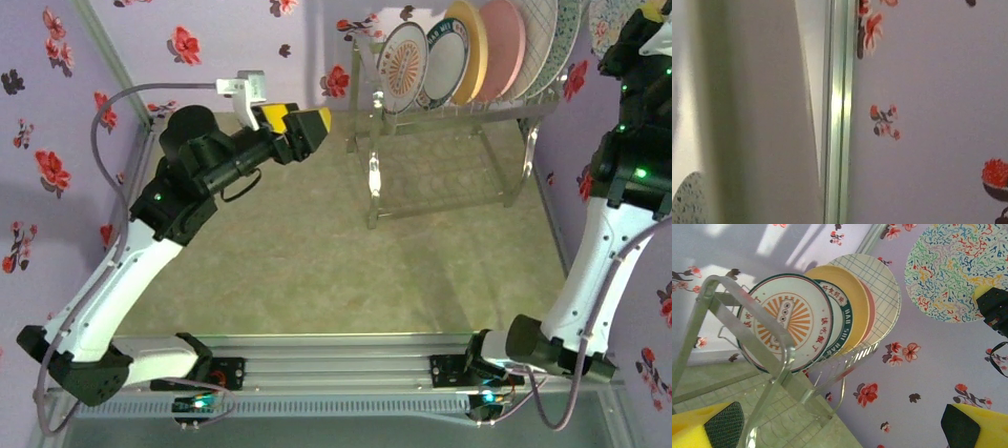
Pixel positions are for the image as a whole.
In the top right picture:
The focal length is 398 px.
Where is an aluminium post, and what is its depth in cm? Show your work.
Location: (842, 8)
Edges: (826, 45), (856, 46)
Apparent span = √((856 - 826)² + (46 - 45)²) = 30 px
True span ≈ 4.1 cm
Depth = focal length × true span / apparent span = 398 × 4.1 / 30 = 54.4 cm
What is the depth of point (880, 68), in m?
0.480
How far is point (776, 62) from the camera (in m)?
0.062
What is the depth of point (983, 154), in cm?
32.6
